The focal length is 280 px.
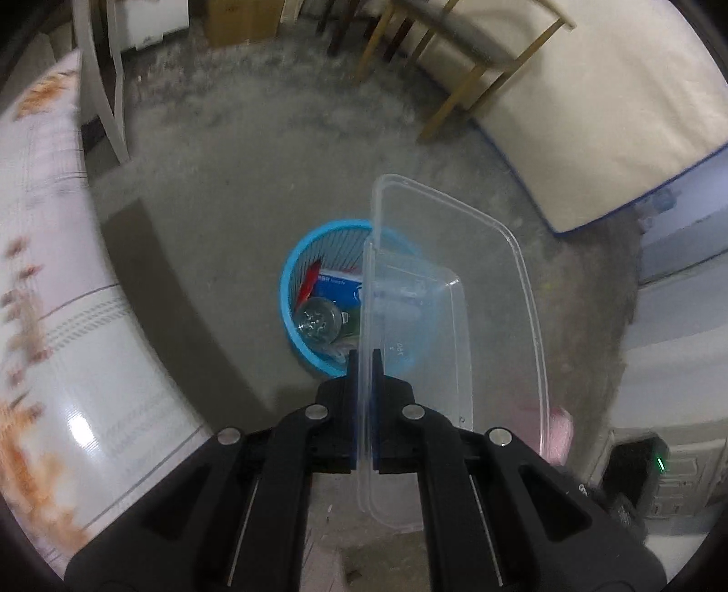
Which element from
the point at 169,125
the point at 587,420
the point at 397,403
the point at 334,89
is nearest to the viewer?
the point at 397,403

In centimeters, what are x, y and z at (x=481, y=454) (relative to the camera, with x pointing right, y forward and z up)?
(3.4, 6.6, -4.8)

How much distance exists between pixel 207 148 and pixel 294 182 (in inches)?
10.76

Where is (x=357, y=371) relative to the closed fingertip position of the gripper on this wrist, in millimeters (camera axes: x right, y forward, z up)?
(-3, -29, 5)

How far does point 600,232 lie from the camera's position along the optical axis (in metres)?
1.34

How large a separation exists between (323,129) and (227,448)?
854mm

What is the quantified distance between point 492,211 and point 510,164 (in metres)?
0.35

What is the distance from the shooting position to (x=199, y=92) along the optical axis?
2.027ft

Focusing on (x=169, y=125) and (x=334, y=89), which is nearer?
(x=169, y=125)

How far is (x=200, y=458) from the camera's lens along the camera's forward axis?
55mm

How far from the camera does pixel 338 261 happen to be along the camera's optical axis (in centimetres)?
51.7

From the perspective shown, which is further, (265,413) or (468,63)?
(468,63)

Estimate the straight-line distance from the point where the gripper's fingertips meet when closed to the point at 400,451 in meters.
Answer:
0.06

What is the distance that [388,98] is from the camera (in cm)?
87.6

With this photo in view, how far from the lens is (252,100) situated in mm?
675

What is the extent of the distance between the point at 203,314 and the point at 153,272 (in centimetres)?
16.2

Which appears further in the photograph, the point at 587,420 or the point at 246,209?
the point at 587,420

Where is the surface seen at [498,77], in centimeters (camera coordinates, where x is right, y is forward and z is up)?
(53.4, 78.2, 85.6)

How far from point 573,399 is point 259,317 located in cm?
120.0

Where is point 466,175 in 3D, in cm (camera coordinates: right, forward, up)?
(36.1, 89.7, 41.1)

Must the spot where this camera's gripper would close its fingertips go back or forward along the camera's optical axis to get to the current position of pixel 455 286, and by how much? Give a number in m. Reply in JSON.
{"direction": "forward", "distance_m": 0.096}

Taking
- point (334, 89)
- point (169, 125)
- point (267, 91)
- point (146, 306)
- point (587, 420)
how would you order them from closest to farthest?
point (146, 306), point (169, 125), point (267, 91), point (334, 89), point (587, 420)

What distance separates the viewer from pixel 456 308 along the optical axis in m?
0.22

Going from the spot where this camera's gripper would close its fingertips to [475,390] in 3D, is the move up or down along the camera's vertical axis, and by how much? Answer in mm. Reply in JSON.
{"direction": "down", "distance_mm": 43}

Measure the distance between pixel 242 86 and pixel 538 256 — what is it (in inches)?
49.01

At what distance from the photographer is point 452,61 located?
88.6 centimetres

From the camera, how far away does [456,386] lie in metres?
0.19
